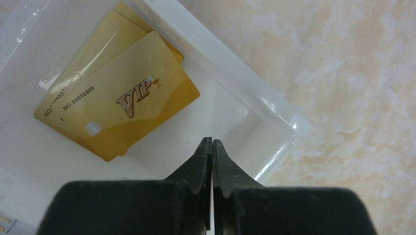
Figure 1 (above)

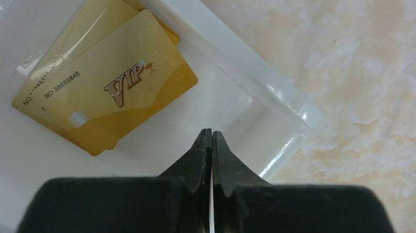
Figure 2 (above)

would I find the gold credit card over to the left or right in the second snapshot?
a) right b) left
b) left
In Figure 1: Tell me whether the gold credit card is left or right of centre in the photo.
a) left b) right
a) left
